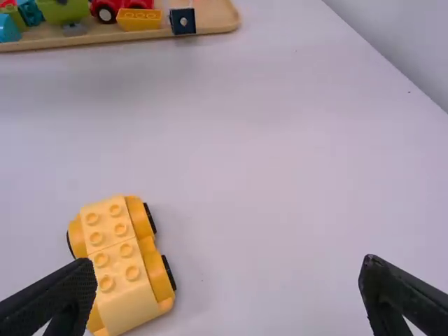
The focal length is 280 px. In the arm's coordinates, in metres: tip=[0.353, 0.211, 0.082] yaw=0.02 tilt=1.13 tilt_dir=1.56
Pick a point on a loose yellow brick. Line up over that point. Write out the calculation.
Loose yellow brick: pixel (139, 19)
Spot straight below the gripper: (216, 329)
Error right in the image ≈ -0.121 m
Error up in the image ≈ 0.388 m
Image right, in the arm's axes = (cos(yaw), sin(yaw)) = (cos(0.02), sin(0.02)) = (1.000, 0.020)
Image up, in the arm's axes = (-sin(yaw), cos(yaw)) = (-0.020, 1.000)
Move = error right · image right + error up · image up = -0.121 · (1.000, 0.020) + 0.388 · (-0.020, 1.000) = (-0.129, 0.386) m
Goal = tip + move = (0.353, 0.211) + (-0.129, 0.386) = (0.224, 0.597) m
Distance to move = √((-0.129)² + 0.386²) = 0.407 m
Lined up to begin with (within 0.02 m)? 0.407 ≥ 0.02, so no
